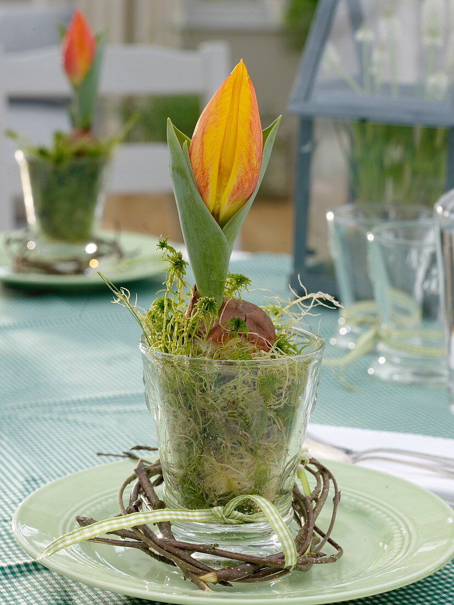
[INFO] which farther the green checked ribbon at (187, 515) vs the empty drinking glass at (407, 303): empty drinking glass
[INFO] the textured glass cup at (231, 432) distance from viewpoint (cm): 57.5
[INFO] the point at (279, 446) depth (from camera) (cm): 58.9
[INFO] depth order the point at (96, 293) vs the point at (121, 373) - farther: point at (96, 293)
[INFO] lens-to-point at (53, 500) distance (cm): 63.4
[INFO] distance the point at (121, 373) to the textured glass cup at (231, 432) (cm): 39.4
